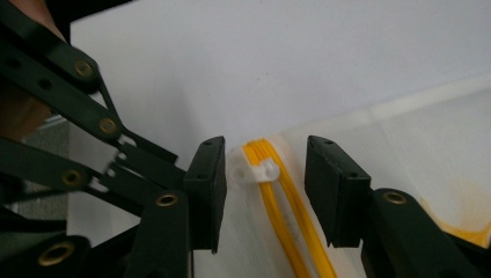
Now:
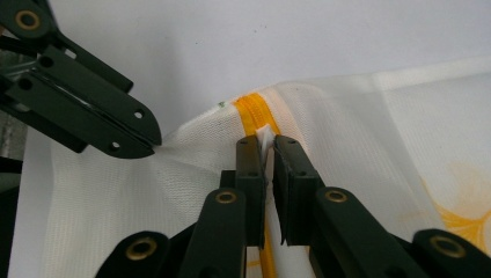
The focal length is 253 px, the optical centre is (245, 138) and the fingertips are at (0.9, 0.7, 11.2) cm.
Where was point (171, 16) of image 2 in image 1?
[183, 73]
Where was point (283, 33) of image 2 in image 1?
[283, 77]
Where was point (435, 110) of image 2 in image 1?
[430, 133]
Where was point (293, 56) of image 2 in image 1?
[295, 97]
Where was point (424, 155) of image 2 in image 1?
[425, 176]
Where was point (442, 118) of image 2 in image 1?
[437, 140]
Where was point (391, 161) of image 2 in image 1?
[396, 184]
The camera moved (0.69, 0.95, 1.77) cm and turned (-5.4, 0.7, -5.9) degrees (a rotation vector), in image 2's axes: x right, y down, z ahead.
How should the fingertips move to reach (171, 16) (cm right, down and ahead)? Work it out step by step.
Match in image 1: (183, 73)
Lens distortion: small
Without the rotation = (183, 73) rotated by (5.4, -0.7, 5.9) degrees = (186, 40)
Parallax in y = 40 - 16 = 24 px
Pixels from centre = 40 - 138 = -98 px
Depth = (focal length * move down - pixels from centre * move ahead) / parallax = (253 * 0.95 - (-98) * 1.77) / 24 = (240.35 - (-173.46)) / 24 = 413.81 / 24 = 17.2 cm
Right of the camera = (x - centre x) * depth / focal length = (171 - 245) * 17.2 / 253 = -5.0 cm
Down from the camera = (y - centre y) * depth / focal length = (16 - 138) * 17.2 / 253 = -8.3 cm
From the fingertips = (right, down, depth) - fingertips = (-5.0, -8.3, 17.2) - (0.9, 0.7, 11.2) = (-5.9, -9.0, 6.0) cm
Between the fingers? no
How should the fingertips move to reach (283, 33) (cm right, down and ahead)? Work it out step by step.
Match in image 1: (283, 77)
Lens distortion: small
Without the rotation = (283, 77) rotated by (5.4, -0.7, 5.9) degrees = (288, 56)
Parallax in y = 56 - 33 = 23 px
Pixels from centre = 56 - 138 = -82 px
Depth = (focal length * move down - pixels from centre * move ahead) / parallax = (253 * 0.95 - (-82) * 1.77) / 23 = (240.35 - (-145.14)) / 23 = 385.49 / 23 = 16.8 cm
Right of the camera = (x - centre x) * depth / focal length = (283 - 245) * 16.8 / 253 = 2.5 cm
Down from the camera = (y - centre y) * depth / focal length = (33 - 138) * 16.8 / 253 = -7.0 cm
From the fingertips = (right, down, depth) - fingertips = (2.5, -7.0, 16.8) - (0.9, 0.7, 11.2) = (1.6, -7.7, 5.6) cm
Between the fingers? no
